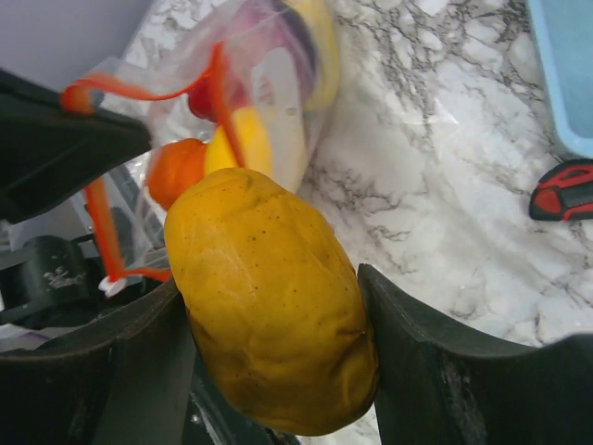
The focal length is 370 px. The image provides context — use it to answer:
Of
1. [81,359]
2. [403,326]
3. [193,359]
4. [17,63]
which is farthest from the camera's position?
[17,63]

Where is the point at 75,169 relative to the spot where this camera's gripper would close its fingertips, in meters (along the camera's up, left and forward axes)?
(0.051, 0.120, 0.055)

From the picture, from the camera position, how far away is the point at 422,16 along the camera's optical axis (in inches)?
11.62

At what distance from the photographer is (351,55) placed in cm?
32.6

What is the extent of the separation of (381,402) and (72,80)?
59.8 cm

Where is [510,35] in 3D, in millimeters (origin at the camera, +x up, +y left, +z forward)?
(139, -156, 265)

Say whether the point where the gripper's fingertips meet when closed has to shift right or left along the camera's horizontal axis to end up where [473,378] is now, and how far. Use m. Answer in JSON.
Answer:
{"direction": "right", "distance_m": 0.032}

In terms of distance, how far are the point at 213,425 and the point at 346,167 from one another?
321mm

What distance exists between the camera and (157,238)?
454 millimetres

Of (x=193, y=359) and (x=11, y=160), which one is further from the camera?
(x=11, y=160)

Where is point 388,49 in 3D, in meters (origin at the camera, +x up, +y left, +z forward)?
(0.150, -0.077, 0.309)

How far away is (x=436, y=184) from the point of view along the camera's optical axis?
0.954 ft

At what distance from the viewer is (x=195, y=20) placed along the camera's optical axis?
42.0 centimetres

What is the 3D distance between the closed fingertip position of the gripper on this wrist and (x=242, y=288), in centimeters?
5.2

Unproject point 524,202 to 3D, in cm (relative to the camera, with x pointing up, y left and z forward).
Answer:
(1.6, -16.4, 26.1)

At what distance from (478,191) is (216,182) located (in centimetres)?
23.1

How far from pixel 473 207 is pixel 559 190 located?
5.6 centimetres

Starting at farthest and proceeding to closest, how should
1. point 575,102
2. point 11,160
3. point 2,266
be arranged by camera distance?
point 2,266 → point 575,102 → point 11,160

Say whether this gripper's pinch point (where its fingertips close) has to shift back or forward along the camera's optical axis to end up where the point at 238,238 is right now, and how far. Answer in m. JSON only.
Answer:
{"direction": "back", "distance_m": 0.047}

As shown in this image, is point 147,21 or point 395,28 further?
point 147,21

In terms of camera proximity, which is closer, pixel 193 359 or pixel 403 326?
pixel 403 326

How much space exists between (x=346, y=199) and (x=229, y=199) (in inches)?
9.11

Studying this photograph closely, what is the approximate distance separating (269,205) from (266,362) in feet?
0.147

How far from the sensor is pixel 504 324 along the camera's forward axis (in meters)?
0.268

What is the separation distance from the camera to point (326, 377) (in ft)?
0.337

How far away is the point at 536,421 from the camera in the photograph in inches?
1.77

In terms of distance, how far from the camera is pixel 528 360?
0.043 metres
